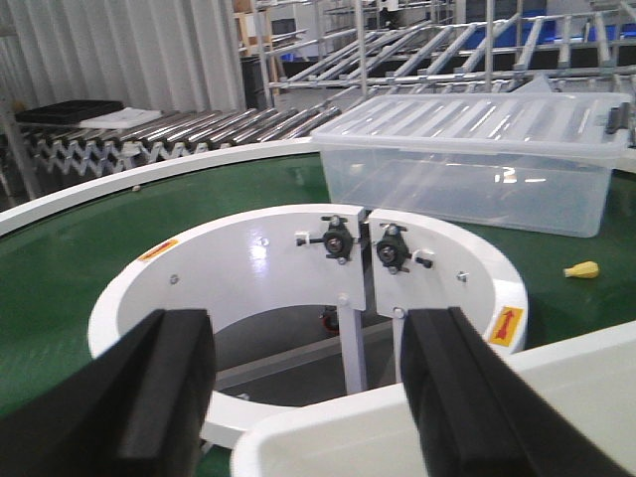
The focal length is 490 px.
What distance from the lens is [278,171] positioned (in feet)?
4.67

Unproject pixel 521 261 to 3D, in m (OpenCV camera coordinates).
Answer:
(0.355, 0.075, 0.831)

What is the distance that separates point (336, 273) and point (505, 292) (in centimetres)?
43.2

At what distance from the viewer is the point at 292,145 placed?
1.56 metres

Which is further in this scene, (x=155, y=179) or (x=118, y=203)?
(x=155, y=179)

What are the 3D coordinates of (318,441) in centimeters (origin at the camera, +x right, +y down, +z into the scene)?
(0.4, 12.6, 27.7)

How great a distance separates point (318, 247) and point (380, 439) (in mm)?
759

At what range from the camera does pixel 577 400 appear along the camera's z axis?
30.9 cm

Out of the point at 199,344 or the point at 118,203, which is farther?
the point at 118,203

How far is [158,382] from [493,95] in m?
1.24

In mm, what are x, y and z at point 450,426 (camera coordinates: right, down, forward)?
(24, 35, 83)

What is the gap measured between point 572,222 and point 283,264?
0.56 m

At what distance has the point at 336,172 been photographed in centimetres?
109.6

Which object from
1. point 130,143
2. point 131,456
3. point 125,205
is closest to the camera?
point 131,456

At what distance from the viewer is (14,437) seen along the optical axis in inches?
2.87

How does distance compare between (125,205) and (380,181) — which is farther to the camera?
(125,205)

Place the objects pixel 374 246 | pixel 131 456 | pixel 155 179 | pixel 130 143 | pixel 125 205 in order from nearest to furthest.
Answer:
pixel 131 456
pixel 374 246
pixel 125 205
pixel 155 179
pixel 130 143

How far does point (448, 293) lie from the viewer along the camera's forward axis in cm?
88.5

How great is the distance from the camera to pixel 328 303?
3.609ft

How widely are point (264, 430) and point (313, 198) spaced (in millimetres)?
945

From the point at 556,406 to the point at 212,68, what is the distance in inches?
103.70

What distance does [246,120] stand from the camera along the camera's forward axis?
2.30 metres

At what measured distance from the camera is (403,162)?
0.99 m
